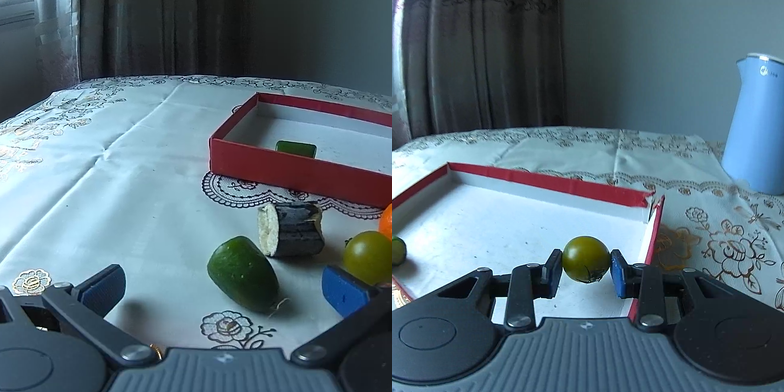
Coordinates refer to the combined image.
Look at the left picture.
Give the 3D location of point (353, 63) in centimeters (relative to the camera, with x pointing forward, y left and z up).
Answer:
(103.3, -64.3, 55.6)

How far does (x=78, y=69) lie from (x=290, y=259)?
747mm

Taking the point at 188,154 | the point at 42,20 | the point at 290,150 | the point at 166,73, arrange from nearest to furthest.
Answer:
the point at 290,150, the point at 188,154, the point at 42,20, the point at 166,73

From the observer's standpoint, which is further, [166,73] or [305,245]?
[166,73]

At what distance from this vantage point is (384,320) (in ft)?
0.228

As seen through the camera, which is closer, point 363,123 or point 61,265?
point 61,265

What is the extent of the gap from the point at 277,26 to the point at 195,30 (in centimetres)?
42.6

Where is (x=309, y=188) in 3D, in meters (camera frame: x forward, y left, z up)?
(0.240, -0.096, 0.007)

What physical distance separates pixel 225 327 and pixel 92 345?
8.6 centimetres

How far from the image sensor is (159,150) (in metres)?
0.320

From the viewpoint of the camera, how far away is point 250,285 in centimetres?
14.3

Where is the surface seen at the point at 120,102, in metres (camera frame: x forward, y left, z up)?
(0.490, 0.132, 0.161)

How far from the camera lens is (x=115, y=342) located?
67mm

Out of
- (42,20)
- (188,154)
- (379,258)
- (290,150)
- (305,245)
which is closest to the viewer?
(379,258)

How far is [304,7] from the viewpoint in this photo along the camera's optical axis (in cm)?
102.7

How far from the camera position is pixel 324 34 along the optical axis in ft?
3.402

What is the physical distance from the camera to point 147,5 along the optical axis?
76.9 centimetres

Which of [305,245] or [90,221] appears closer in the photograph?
[305,245]

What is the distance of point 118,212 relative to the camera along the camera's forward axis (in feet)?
0.752

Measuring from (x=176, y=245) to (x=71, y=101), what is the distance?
458mm

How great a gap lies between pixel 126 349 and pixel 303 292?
0.122 metres

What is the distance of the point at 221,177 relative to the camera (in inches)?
10.67

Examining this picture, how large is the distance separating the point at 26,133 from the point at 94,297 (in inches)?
14.71
